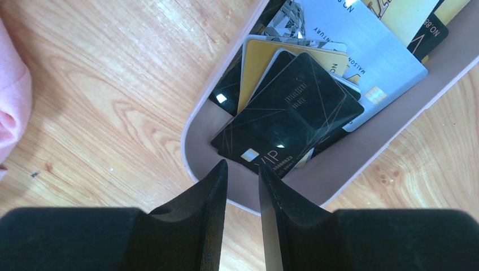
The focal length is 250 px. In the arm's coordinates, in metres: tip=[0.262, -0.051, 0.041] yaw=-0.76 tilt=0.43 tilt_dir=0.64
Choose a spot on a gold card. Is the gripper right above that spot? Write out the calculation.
Gold card: at (333, 59)
Going straight down, the gripper lands at: (241, 158)
Error right in the picture ~ 0.047 m
Error up in the picture ~ 0.064 m
Picture right, in the arm's axes = (cos(yaw), sin(yaw)) = (cos(-0.76), sin(-0.76)) = (0.725, -0.689)
Picture up, in the arm's axes = (-sin(yaw), cos(yaw)) = (0.689, 0.725)
Move = error right * picture right + error up * picture up = 0.047 * (0.725, -0.689) + 0.064 * (0.689, 0.725) = (0.078, 0.014) m
Goal = tip + move = (0.262, -0.051) + (0.078, 0.014) = (0.340, -0.037) m
Distance to move = sqrt(0.078**2 + 0.014**2) = 0.079 m
Lined up (within 0.02 m)? 0.079 >= 0.02, so no
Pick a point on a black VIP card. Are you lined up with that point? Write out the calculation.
Black VIP card: at (301, 107)
Going straight down, the gripper lands at: (241, 158)
Error right in the picture ~ 0.032 m
Error up in the picture ~ 0.039 m
Picture right, in the arm's axes = (cos(yaw), sin(yaw)) = (cos(-0.76), sin(-0.76)) = (0.725, -0.689)
Picture up, in the arm's axes = (-sin(yaw), cos(yaw)) = (0.689, 0.725)
Move = error right * picture right + error up * picture up = 0.032 * (0.725, -0.689) + 0.039 * (0.689, 0.725) = (0.050, 0.006) m
Goal = tip + move = (0.262, -0.051) + (0.050, 0.006) = (0.312, -0.045) m
Distance to move = sqrt(0.050**2 + 0.006**2) = 0.050 m
Lined up (within 0.02 m)? 0.050 >= 0.02, so no
